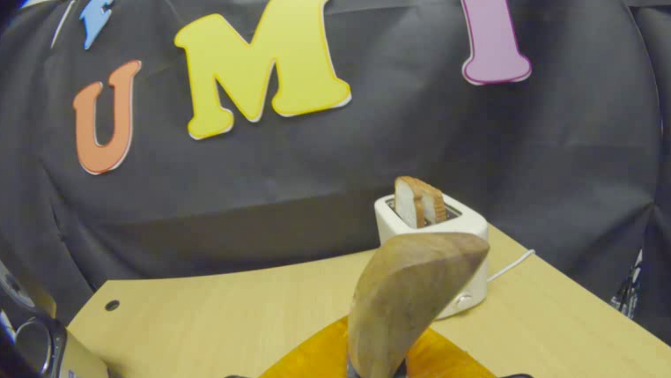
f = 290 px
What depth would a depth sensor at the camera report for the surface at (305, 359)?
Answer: Roughly 9.2 centimeters from the viewpoint.
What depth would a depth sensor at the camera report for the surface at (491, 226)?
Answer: Roughly 60.9 centimeters from the viewpoint.
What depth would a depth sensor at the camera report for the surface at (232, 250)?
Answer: Roughly 62.3 centimeters from the viewpoint.
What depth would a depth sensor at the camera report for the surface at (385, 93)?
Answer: Roughly 50.8 centimeters from the viewpoint.
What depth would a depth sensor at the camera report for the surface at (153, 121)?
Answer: Roughly 53.1 centimeters from the viewpoint.
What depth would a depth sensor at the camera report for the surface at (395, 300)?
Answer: Roughly 7.4 centimeters from the viewpoint.
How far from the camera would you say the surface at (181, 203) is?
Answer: Around 58.1 centimeters.
